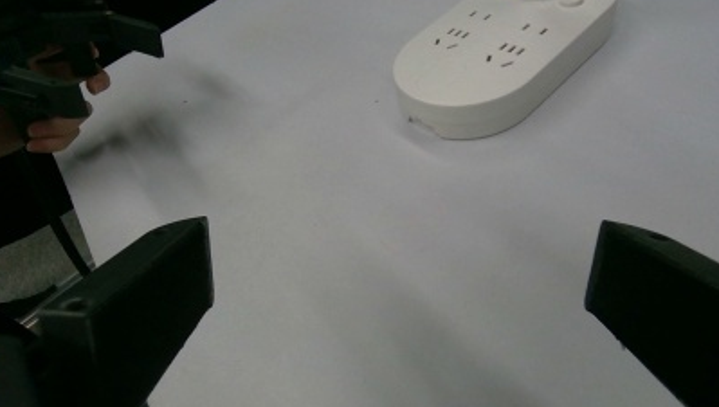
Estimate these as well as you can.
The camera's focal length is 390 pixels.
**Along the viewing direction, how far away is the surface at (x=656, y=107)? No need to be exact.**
23 cm

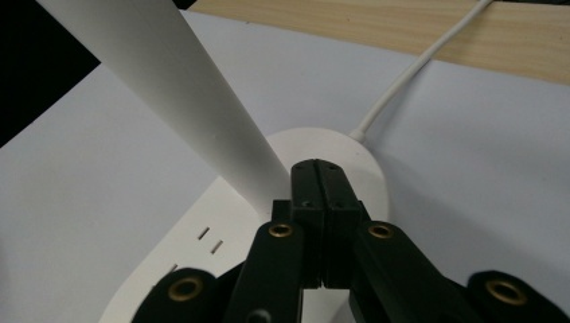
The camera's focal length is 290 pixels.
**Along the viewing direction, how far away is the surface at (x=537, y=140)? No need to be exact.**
15 cm

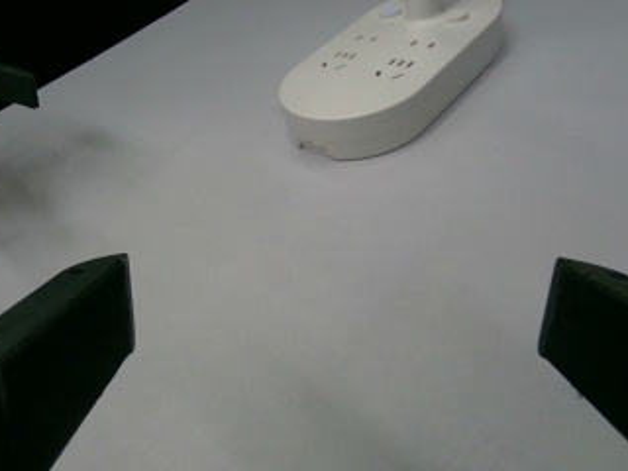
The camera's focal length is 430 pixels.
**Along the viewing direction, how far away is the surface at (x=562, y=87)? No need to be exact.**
26 cm

